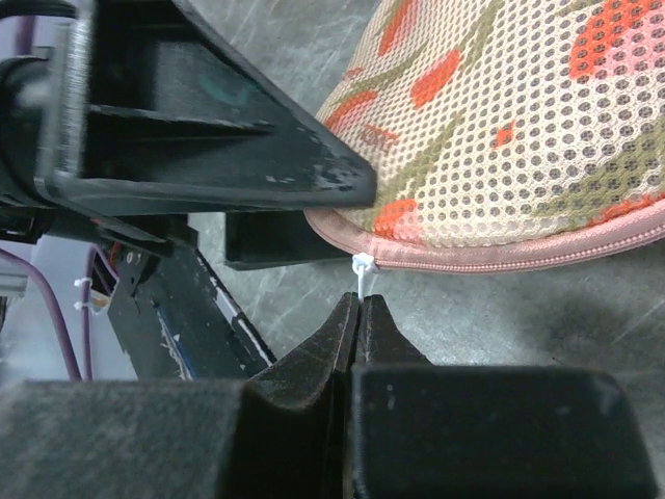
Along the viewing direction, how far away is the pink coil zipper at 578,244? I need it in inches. About 4.0 in.
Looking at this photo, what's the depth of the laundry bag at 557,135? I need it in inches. About 4.3 in.
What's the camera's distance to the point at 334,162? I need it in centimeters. About 13.6 cm.
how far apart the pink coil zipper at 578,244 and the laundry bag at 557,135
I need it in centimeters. About 2.8 cm.
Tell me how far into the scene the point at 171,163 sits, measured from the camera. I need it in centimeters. About 13.7 cm.
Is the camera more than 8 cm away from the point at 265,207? Yes.
